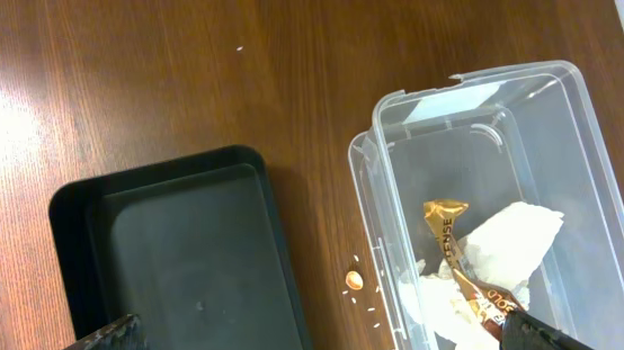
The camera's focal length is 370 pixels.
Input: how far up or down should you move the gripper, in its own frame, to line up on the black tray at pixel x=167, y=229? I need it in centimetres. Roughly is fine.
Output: 10 cm down
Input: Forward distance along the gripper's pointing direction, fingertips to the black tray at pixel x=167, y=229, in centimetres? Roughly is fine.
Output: 23 cm
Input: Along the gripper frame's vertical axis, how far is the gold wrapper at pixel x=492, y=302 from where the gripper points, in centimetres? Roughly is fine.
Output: 16 cm down
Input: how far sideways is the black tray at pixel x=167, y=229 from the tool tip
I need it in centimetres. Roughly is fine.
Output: 16 cm left
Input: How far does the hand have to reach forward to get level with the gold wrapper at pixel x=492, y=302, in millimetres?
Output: 191 mm
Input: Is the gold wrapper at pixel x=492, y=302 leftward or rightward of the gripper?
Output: Right
